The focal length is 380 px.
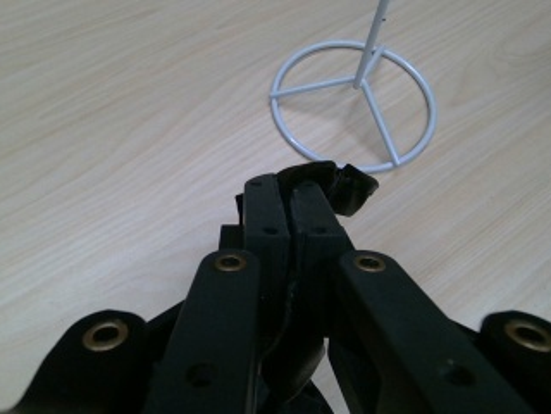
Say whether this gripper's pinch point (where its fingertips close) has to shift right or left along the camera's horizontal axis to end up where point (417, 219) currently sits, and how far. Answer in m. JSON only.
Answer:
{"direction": "right", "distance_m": 0.102}

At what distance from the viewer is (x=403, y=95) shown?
33.1cm

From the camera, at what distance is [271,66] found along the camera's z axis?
337mm

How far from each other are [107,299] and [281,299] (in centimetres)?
19.6

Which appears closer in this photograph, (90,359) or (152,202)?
(90,359)

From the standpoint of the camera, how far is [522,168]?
1.012 feet

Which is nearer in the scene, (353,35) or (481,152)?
(481,152)

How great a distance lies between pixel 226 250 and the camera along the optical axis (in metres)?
0.081

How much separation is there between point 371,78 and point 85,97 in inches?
9.86

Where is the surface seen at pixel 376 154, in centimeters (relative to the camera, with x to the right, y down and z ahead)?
(8.0, -4.2, 30.5)

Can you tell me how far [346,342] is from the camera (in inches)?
3.13

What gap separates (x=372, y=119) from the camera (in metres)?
0.319

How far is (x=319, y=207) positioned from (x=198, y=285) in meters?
0.044

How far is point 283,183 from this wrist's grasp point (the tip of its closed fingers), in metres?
0.019

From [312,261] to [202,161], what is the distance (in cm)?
22.0

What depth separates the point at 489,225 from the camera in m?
0.285

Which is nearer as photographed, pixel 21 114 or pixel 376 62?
pixel 21 114

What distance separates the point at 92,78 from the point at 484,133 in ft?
1.115

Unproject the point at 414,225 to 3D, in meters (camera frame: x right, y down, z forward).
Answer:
(0.102, 0.013, 0.281)

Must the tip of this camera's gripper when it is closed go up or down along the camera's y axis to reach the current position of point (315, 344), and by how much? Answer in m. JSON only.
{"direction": "down", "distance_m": 0.031}

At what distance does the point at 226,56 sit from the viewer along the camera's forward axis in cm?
33.9

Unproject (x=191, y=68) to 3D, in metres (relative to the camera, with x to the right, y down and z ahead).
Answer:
(-0.075, -0.124, 0.331)

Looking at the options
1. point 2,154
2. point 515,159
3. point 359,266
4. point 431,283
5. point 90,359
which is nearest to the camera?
point 90,359

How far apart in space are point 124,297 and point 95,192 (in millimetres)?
86

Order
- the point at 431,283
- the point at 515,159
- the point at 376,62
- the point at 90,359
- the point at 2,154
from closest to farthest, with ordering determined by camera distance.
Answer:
the point at 90,359, the point at 431,283, the point at 2,154, the point at 515,159, the point at 376,62

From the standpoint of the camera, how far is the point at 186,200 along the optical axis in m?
0.277

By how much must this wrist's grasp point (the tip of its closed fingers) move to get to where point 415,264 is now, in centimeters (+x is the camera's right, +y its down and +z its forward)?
(9.5, 3.9, 15.7)
